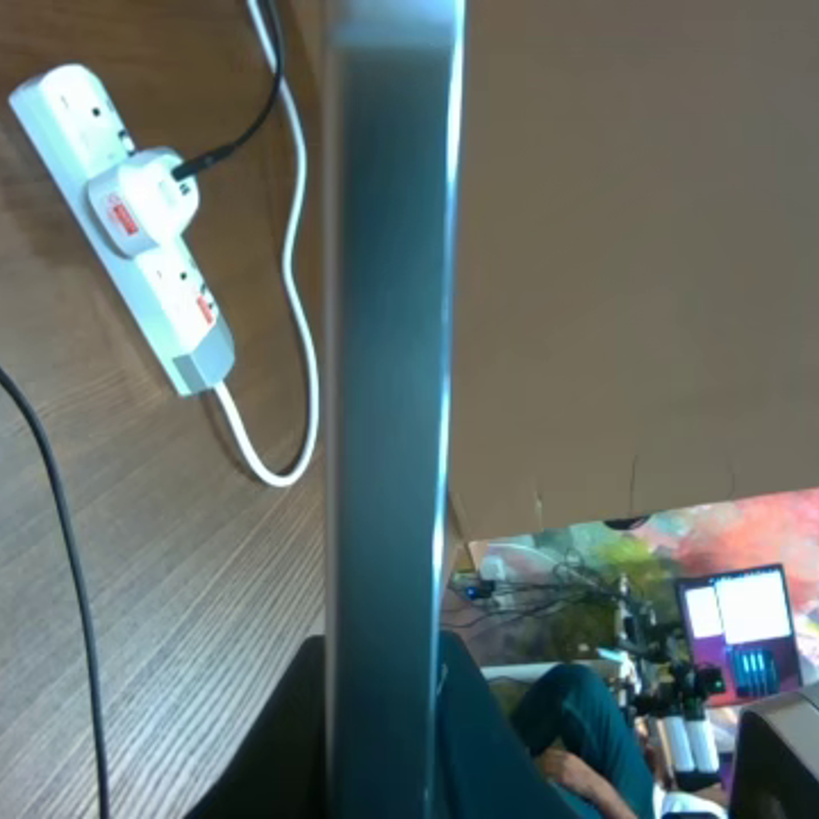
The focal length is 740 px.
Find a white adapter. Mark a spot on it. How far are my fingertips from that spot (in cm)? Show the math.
Where the fingertips would meet: at (374, 672), depth ≈ 9.5 cm
White adapter: at (123, 194), depth ≈ 40.2 cm
Ahead = object depth - fingertip depth = 40.2 - 9.5 = 30.7 cm
Right of the fingertips ≈ -14.0 cm
Down from the fingertips ≈ -15.3 cm
Distance = √(ahead² + right² + down²) = √(30.7² + (-14.0)² + (-15.3)²) = 37.0 cm
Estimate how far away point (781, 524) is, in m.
2.32
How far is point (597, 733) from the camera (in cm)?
192.3
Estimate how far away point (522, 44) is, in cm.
73.3
